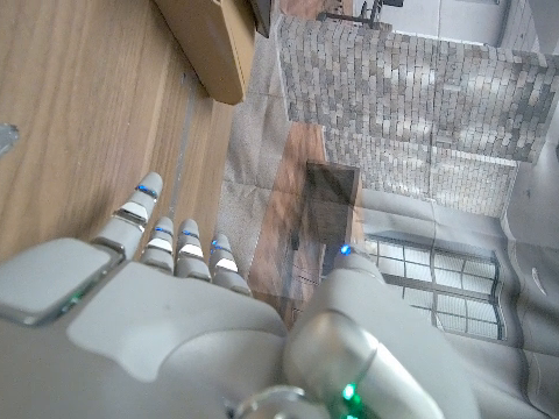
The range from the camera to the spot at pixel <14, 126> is 109 millimetres.
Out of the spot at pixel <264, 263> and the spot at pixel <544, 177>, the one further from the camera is the spot at pixel <544, 177>.
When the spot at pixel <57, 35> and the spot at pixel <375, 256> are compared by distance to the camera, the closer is the spot at pixel <57, 35>.
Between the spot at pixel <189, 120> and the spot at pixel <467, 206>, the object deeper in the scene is the spot at pixel <467, 206>.
